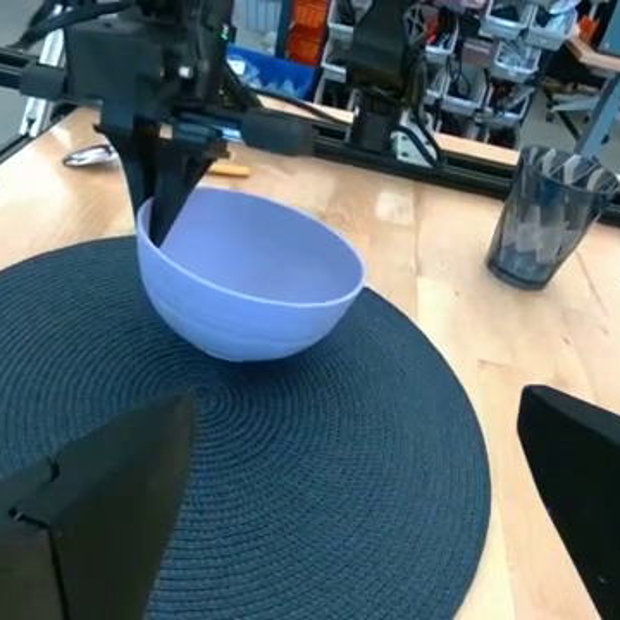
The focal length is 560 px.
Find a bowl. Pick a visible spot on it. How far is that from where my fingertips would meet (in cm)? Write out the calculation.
Where the fingertips would meet: pixel (354, 409), depth ≈ 10.9 cm
Bowl: pixel (250, 272), depth ≈ 42.6 cm
Forward = object depth - fingertip depth = 42.6 - 10.9 = 31.7 cm
Right of the fingertips ≈ -4.8 cm
Down from the fingertips ≈ -5.0 cm
Total distance = √(forward² + right² + down²) = √(31.7² + (-4.8)² + (-5.0)²) = 32.4 cm
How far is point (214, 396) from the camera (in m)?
0.361
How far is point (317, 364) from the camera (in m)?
0.402
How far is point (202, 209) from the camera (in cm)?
40.7
